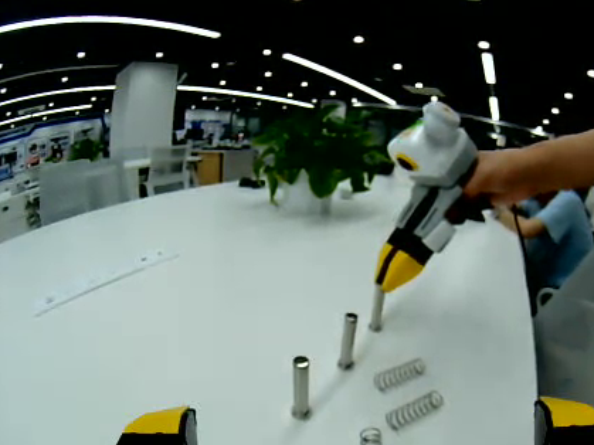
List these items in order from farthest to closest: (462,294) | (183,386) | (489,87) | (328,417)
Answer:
(489,87)
(462,294)
(183,386)
(328,417)

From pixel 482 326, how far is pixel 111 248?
0.68 m

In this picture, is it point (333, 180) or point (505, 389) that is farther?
point (333, 180)

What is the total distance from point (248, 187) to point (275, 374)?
101.2 cm

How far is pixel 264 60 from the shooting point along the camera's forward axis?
17.803ft

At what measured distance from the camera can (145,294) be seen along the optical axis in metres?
0.38

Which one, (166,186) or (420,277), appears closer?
(420,277)

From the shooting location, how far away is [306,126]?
743mm

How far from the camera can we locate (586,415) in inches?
1.81

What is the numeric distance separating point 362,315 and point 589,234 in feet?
3.57

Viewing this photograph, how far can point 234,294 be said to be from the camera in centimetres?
39.4

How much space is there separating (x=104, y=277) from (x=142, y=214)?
413 millimetres

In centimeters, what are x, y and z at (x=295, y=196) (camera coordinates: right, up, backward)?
(-0.5, 7.1, -80.9)

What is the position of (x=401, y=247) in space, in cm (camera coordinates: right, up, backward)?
(11.3, -2.6, -30.9)

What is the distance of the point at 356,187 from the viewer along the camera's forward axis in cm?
80.6

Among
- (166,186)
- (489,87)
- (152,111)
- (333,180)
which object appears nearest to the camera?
(333,180)

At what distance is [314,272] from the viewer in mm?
465

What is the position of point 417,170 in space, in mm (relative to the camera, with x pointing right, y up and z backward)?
(122, 57, -291)

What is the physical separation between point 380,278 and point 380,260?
2.3 centimetres

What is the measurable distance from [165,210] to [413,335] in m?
0.77

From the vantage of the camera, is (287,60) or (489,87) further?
(287,60)

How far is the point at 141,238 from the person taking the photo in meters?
0.60

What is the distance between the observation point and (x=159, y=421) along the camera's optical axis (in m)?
0.08
